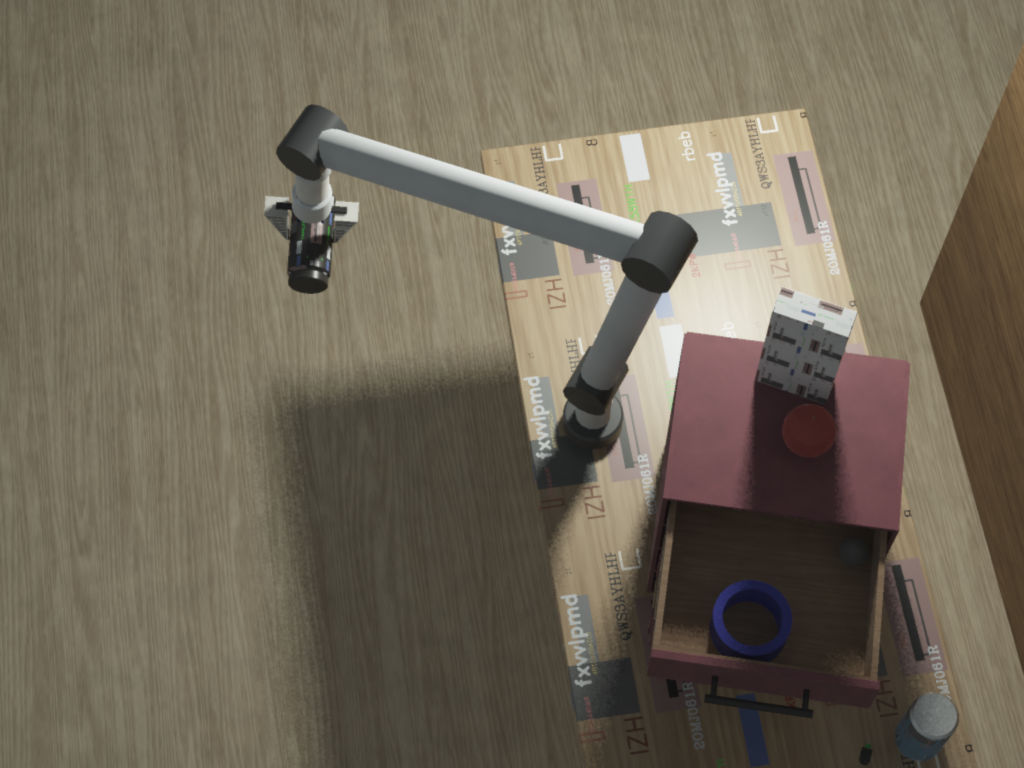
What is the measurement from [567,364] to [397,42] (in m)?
1.475

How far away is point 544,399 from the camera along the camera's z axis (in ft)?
9.338

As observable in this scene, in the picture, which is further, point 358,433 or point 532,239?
point 358,433

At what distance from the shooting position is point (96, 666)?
3.489m

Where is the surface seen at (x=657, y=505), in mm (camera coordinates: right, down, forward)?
(216, 180, 2762)

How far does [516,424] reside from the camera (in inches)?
145.77

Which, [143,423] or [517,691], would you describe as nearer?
[517,691]

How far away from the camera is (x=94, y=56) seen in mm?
4099

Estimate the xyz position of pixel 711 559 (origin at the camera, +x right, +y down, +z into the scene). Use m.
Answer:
(0.262, 0.230, 2.440)

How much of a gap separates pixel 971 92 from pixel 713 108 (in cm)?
56.4

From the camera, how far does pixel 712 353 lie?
2477 millimetres

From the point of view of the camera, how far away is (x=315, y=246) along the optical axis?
9.019 feet

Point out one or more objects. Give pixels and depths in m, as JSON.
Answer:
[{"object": "jar", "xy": [310, 254], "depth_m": 2.742}, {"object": "can", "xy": [926, 726], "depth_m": 2.495}]

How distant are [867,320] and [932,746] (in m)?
1.430

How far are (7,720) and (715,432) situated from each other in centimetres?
167.0

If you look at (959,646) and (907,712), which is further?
(959,646)

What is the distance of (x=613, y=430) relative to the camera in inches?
109.62

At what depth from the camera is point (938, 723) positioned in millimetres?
2497
